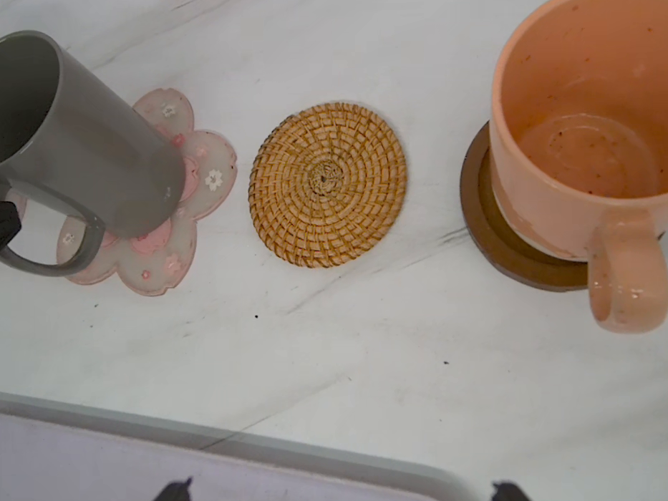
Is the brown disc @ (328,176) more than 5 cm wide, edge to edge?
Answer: Yes.
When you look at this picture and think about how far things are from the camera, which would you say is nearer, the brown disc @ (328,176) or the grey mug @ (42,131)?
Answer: grey mug
